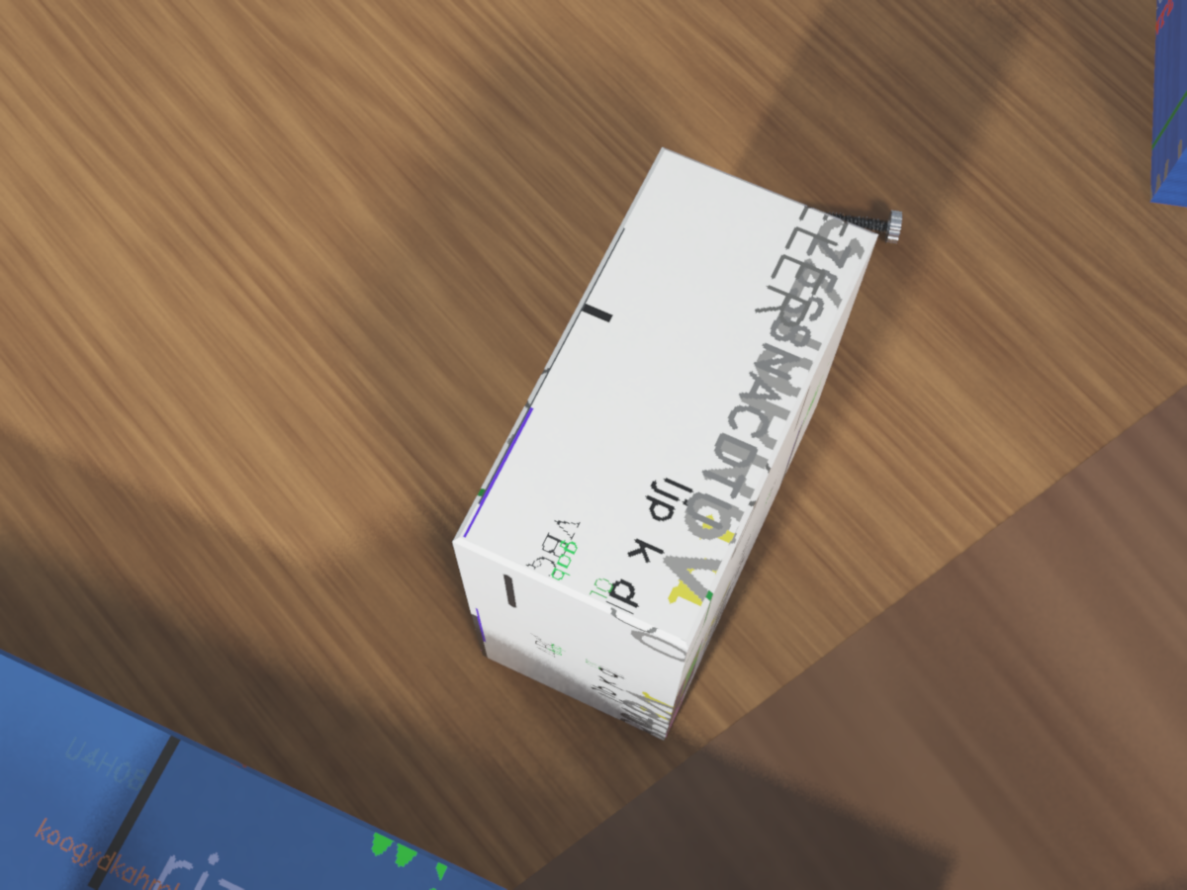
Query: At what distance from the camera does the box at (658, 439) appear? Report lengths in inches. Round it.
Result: 9
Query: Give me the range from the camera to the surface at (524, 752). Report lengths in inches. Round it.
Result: 11
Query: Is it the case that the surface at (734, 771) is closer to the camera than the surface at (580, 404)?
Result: nope
